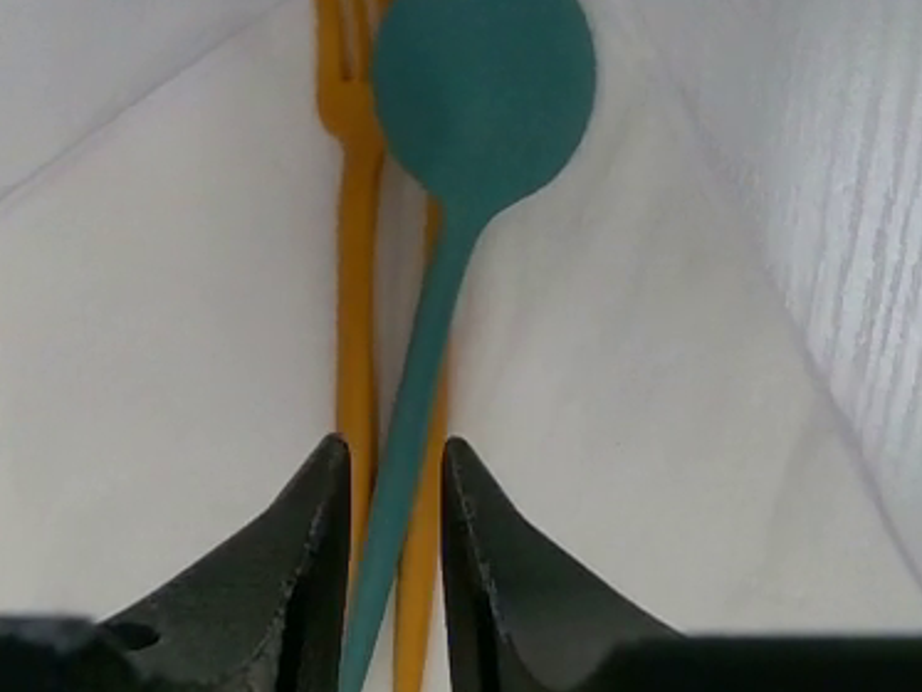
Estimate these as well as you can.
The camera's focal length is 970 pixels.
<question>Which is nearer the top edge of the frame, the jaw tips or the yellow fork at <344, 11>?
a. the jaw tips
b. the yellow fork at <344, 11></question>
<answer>b</answer>
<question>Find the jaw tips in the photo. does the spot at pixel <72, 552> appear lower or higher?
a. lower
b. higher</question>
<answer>a</answer>
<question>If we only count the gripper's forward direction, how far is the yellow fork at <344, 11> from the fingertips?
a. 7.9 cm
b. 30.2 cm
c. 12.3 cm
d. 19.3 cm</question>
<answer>a</answer>
